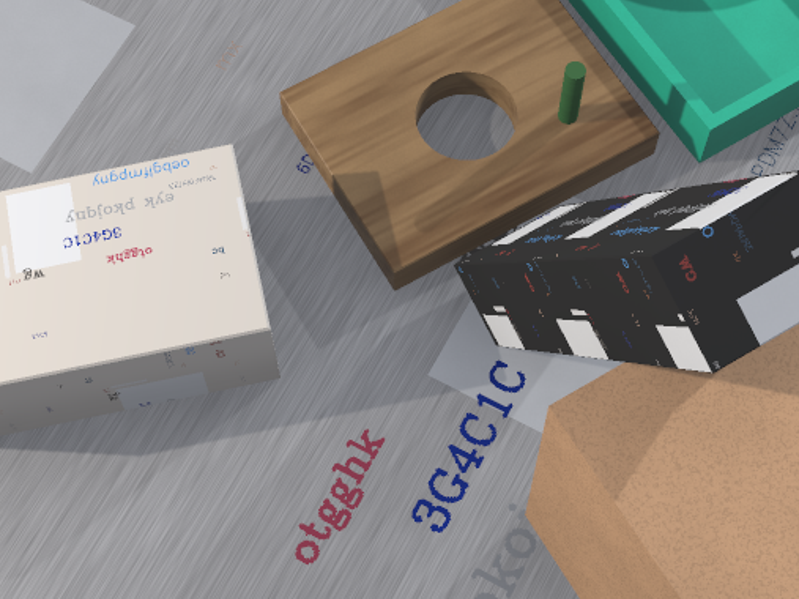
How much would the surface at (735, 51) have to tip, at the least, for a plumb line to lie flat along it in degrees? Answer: 90
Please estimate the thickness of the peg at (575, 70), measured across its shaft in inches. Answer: 0.3
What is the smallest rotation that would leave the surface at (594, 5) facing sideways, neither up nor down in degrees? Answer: 0
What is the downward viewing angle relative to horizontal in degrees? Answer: 67
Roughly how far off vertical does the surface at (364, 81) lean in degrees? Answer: 90
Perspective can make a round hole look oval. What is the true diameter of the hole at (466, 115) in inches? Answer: 1.5
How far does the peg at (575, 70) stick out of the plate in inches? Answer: 1.2
